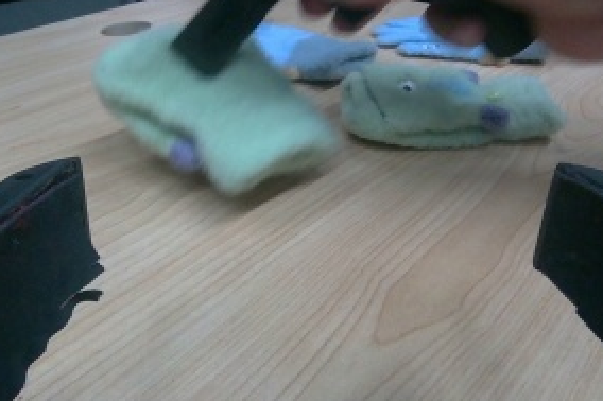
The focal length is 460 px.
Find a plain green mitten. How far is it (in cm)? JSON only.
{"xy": [230, 124], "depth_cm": 20.7}
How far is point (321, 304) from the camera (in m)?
0.16
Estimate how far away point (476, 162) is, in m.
0.23
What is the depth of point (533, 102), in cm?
24.7
